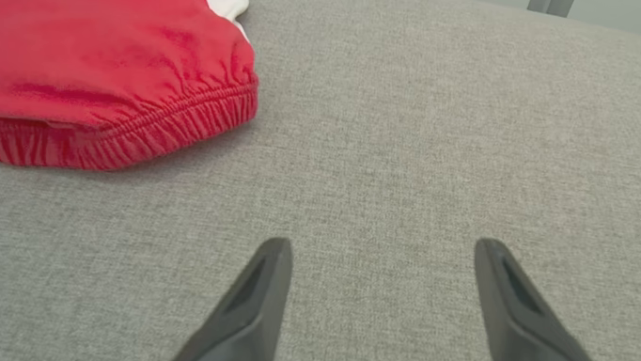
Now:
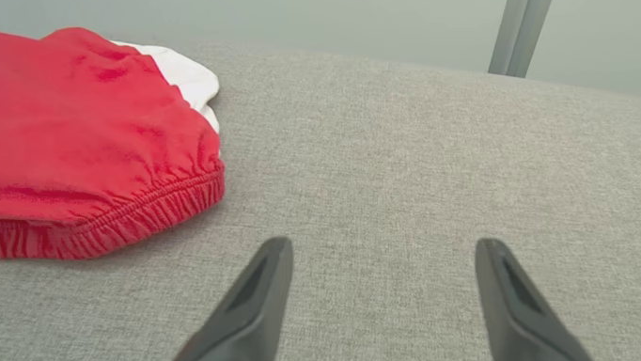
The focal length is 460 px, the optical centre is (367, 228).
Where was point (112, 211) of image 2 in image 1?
[139, 117]
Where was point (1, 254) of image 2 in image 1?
[19, 160]
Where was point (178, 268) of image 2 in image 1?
[207, 186]
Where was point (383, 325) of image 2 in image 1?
[427, 258]
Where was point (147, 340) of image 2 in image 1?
[175, 258]
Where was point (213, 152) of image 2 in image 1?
[248, 63]
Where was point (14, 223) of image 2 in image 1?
[33, 125]
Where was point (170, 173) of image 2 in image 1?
[201, 81]
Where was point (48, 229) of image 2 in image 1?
[69, 134]
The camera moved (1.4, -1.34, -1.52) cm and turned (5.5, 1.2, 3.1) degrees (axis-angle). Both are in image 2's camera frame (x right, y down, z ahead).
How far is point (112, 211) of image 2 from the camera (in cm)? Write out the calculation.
In image 1: (139, 117)
Lens distortion: small
Corrected for the turn = (139, 117) rotated by (-5.5, -1.2, -3.1) degrees = (126, 174)
Parallax in y = 174 - 211 = -37 px
Pixels from centre = 174 - 228 = -54 px
Depth = (focal length * move down - pixels from centre * move ahead) / parallax = (460 * (-1.34) - (-54) * (-1.52)) / (-37) = (-616.4 - 82.08) / (-37) = -698.48 / (-37) = 18.9 cm
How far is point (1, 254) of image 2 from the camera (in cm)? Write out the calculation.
In image 1: (19, 160)
Lens distortion: too large to triangulate
Depth ≈ 19.3 cm
